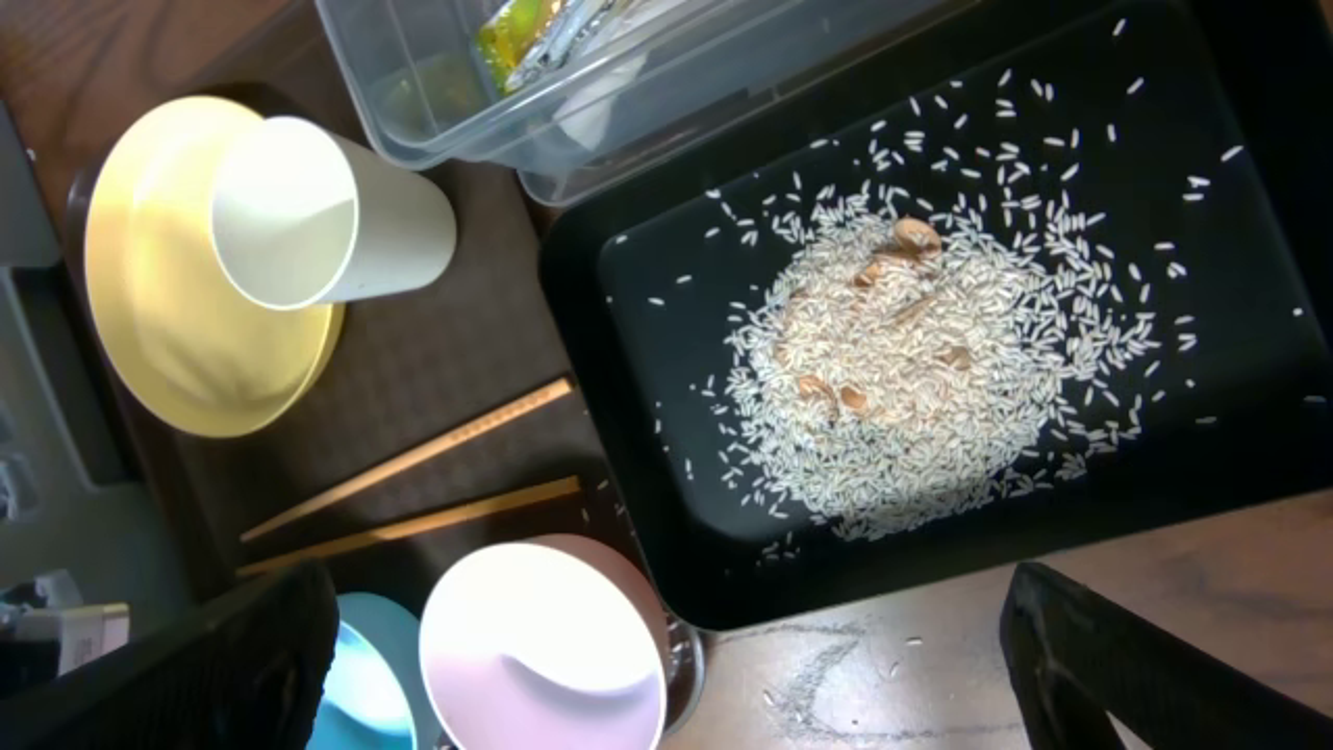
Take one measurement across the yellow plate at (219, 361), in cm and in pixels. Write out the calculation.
Actual span ≈ 18.1 cm
Opposite edges: (135, 123), (263, 424)
Span in pixels = sqrt((263 - 135)^2 + (424 - 123)^2) = 327 px
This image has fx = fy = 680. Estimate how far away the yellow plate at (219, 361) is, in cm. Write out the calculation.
Depth = focal length * actual span / span in pixels = 680 * 18.1 / 327 = 37.6 cm
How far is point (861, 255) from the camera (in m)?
0.279
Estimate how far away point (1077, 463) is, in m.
0.263
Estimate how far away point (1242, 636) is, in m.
0.255
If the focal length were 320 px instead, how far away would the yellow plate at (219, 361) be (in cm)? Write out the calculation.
Depth = focal length * actual span / span in pixels = 320 * 18.1 / 327 = 17.7 cm
